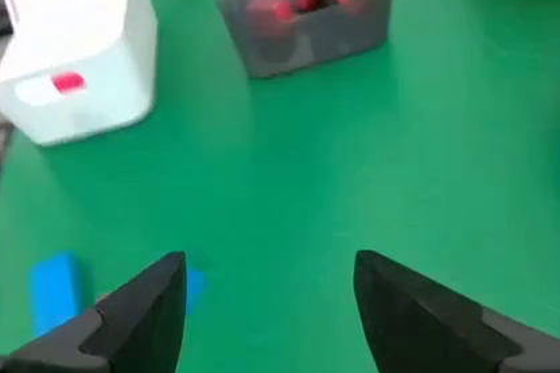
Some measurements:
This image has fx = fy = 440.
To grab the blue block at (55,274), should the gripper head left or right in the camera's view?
Left.

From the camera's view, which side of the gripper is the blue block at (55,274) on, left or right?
Left.

